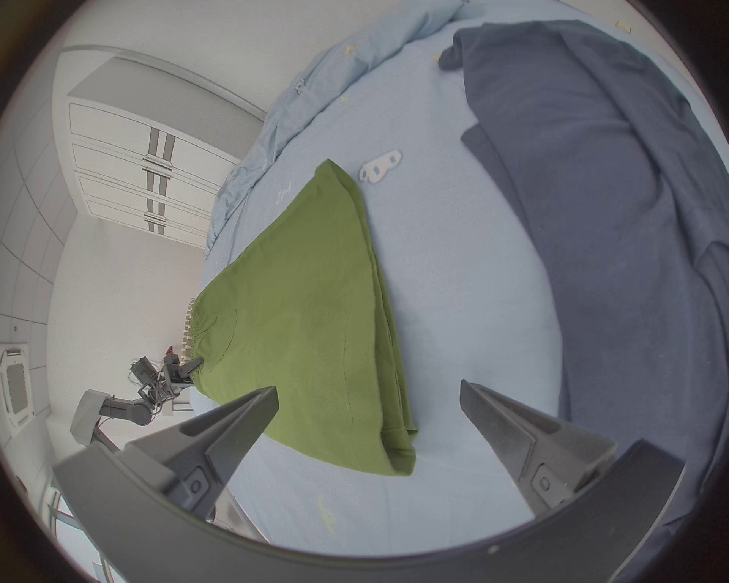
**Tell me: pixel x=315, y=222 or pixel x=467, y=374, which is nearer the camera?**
pixel x=467, y=374

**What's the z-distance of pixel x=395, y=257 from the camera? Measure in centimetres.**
14.3 cm

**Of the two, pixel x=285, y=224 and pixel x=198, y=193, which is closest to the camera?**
pixel x=285, y=224

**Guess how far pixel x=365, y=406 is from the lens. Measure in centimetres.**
9.6 cm

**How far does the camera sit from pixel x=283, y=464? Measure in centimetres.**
17.9 cm

